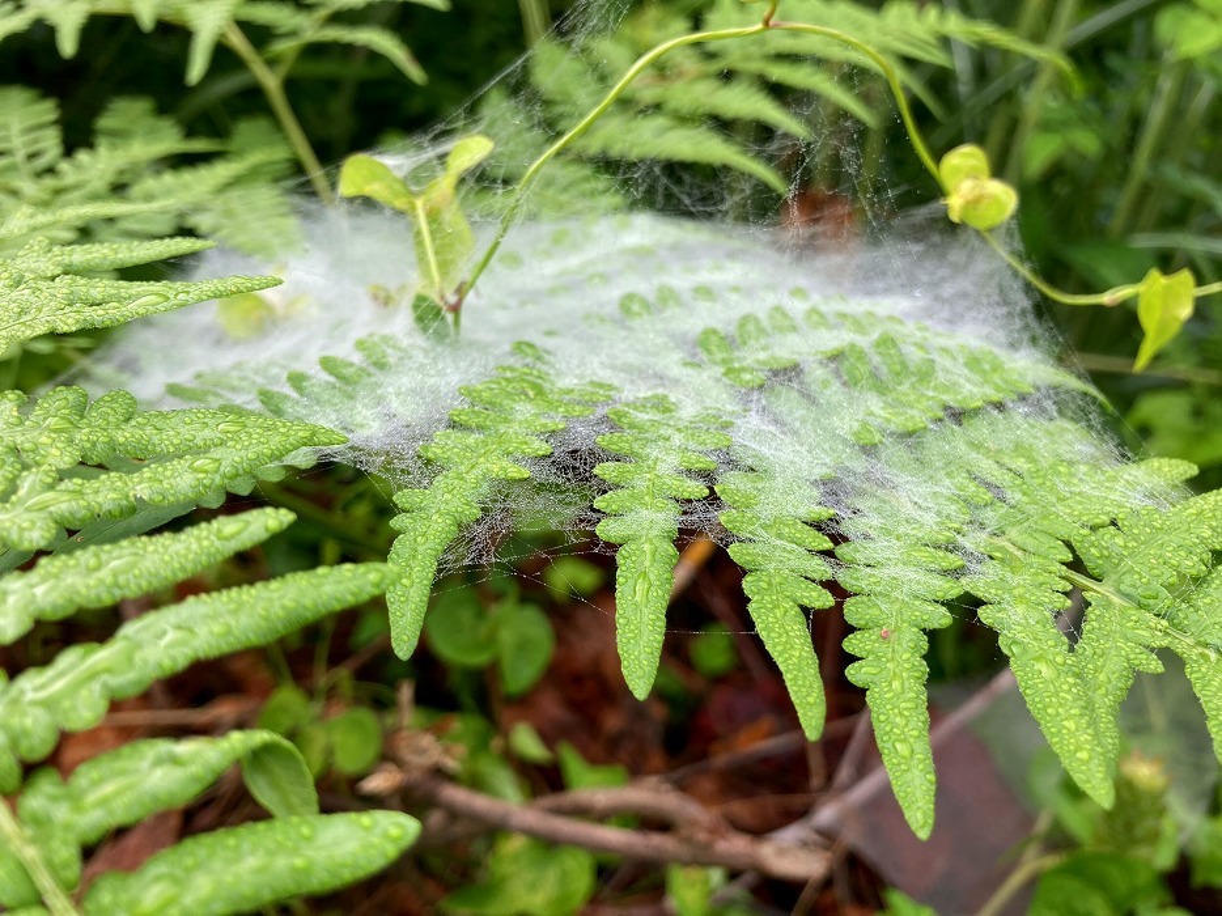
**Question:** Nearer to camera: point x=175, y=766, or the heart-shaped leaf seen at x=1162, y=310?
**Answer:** point x=175, y=766

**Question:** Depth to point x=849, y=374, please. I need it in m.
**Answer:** about 0.199 metres

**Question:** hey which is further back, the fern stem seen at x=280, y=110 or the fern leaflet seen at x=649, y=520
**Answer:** the fern stem

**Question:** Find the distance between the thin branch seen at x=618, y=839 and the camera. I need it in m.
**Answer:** about 0.232 metres

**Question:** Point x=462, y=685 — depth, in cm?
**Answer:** about 27.1 centimetres

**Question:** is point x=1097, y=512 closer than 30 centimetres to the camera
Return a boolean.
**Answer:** true

